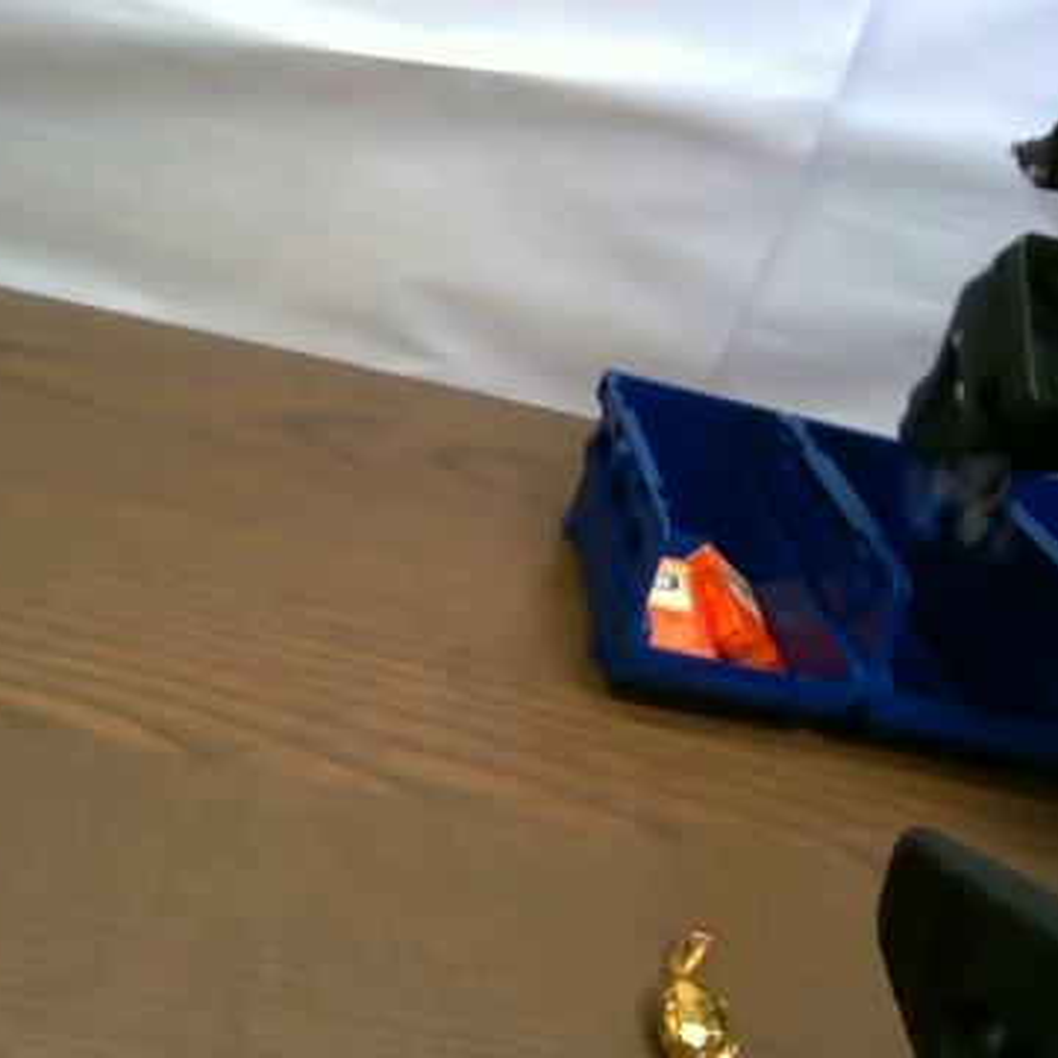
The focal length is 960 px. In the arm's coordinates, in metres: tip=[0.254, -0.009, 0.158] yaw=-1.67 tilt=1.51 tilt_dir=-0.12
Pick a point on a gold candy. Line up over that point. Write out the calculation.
Gold candy: pixel (695, 1015)
Where the gripper would land: below the image
Gap right in the image ~ 0.115 m
Gap up in the image ~ 0.100 m
Image right, in the arm's axes = (cos(yaw), sin(yaw)) = (cos(-1.67), sin(-1.67)) = (-0.099, -0.995)
Image up, in the arm's axes = (-sin(yaw), cos(yaw)) = (0.995, -0.099)
Move = gap right * image right + gap up * image up = 0.115 * (-0.099, -0.995) + 0.100 * (0.995, -0.099) = (0.088, -0.124) m
Target = tip + move = (0.254, -0.009) + (0.088, -0.124) = (0.342, -0.133) m
Length of the move = sqrt(0.088**2 + (-0.124)**2) = 0.152 m
Lined up before moving (within 0.02 m)? 0.152 >= 0.02, so no
